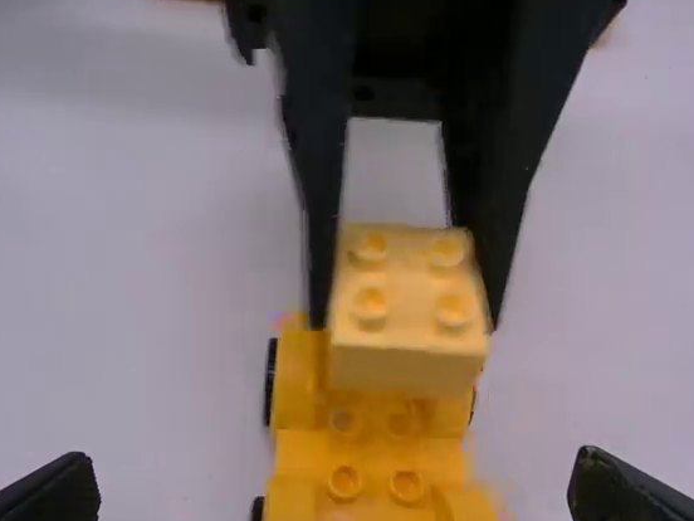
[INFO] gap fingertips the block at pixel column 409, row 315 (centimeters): 3.7
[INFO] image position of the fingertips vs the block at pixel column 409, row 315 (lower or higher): lower
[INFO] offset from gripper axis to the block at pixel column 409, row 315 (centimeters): 1.6 right; 2.3 up
